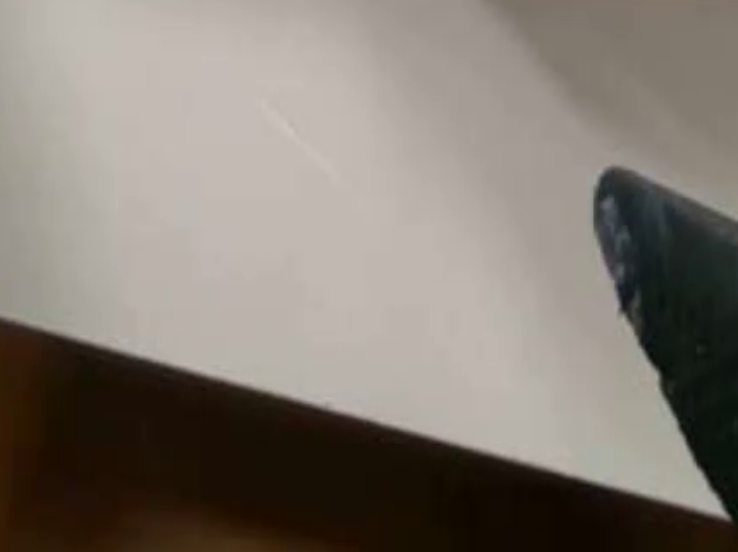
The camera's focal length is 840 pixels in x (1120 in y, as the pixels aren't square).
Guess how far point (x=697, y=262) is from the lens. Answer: 113mm
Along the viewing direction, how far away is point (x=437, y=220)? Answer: 241mm
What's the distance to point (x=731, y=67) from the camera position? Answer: 224mm
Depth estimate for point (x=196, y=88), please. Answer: 229mm
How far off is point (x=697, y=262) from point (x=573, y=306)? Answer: 137mm
